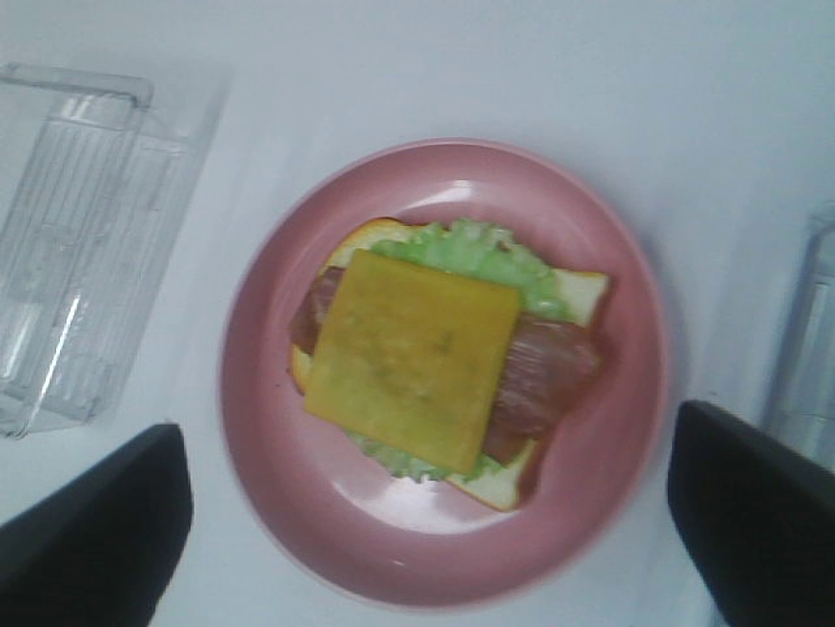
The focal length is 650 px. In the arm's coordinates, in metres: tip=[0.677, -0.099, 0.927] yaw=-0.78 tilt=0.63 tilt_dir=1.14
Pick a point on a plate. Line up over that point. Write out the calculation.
Plate: at (393, 541)
Going straight down, the gripper lands at: (501, 449)
Offset right in the image: about -0.054 m
Offset up in the image: about -0.041 m
Image right, in the arm's axes = (cos(yaw), sin(yaw)) = (cos(-0.78), sin(-0.78)) = (0.711, -0.703)
Image up, in the arm's axes = (-sin(yaw), cos(yaw)) = (0.703, 0.711)
Move = offset right * image right + offset up * image up = -0.054 * (0.711, -0.703) + (-0.041) * (0.703, 0.711) = (-0.067, 0.009) m
Target = tip + move = (0.677, -0.099) + (-0.067, 0.009) = (0.610, -0.090) m
Length of the move = sqrt((-0.067)^2 + 0.009^2) = 0.068 m
Lined up to begin with (within 0.02 m)? 0.068 >= 0.02, so no
